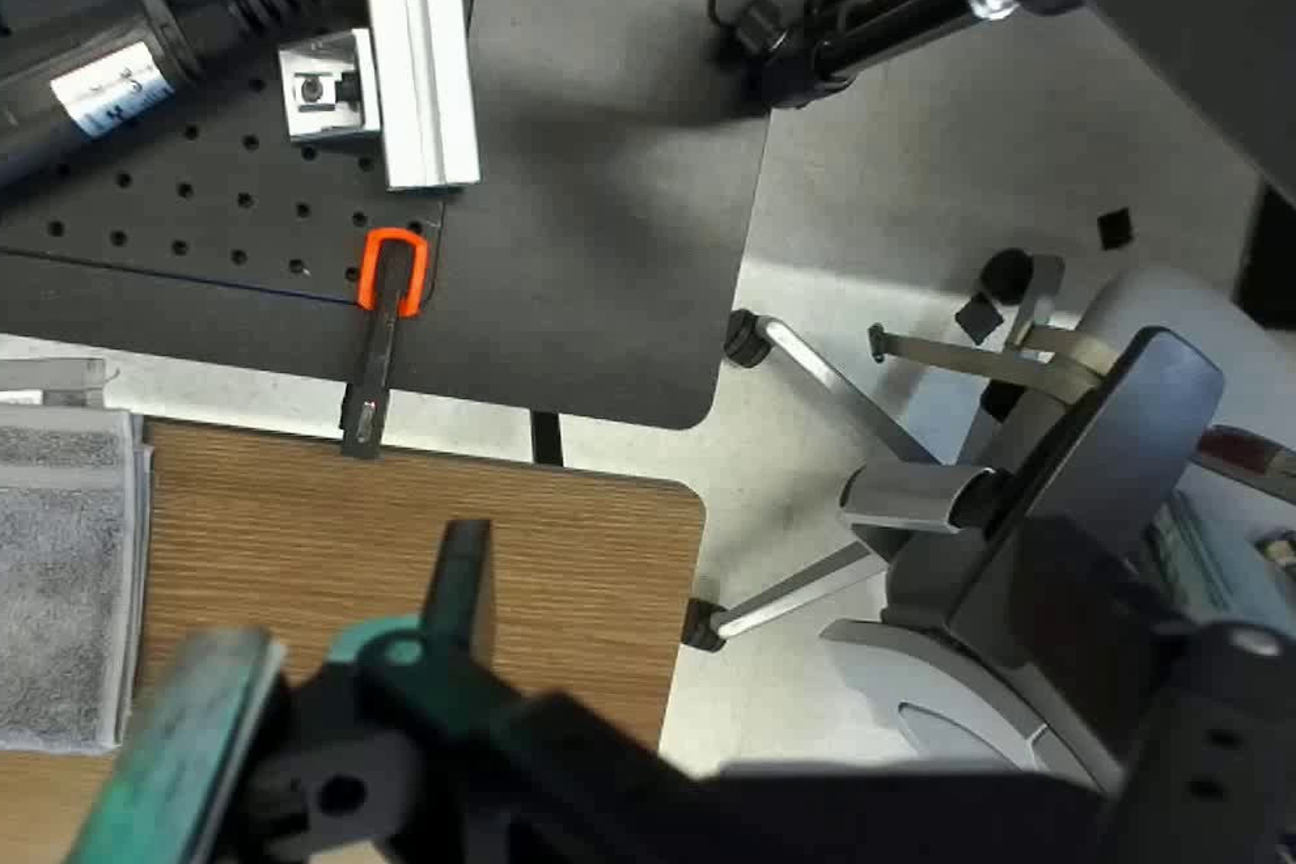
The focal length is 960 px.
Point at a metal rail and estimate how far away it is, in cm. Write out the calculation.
Position in the image: (423, 79)
Edge pixels: (379, 84), (469, 76)
Apparent span = √((469 - 379)² + (84 - 76)²) = 90 px
Physical span ≈ 3.8 cm
Distance = focal length × physical span / apparent span = 960 × 3.8 / 90 = 40.5 cm
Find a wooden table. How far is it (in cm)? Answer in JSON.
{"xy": [280, 524], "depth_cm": 46.8}
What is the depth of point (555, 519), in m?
0.496
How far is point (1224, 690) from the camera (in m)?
0.102
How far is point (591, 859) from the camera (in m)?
0.079
